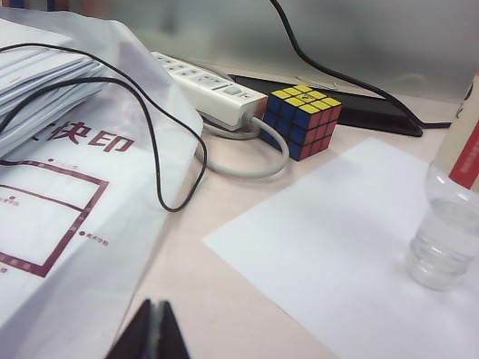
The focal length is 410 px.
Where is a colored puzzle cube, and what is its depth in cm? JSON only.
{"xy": [300, 111], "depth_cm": 42.3}
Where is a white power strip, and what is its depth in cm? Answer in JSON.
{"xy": [229, 104], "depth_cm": 45.0}
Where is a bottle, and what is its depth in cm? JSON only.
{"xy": [444, 249], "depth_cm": 29.2}
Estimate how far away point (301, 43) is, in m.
0.638
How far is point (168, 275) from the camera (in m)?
0.290
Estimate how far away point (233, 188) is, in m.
0.388
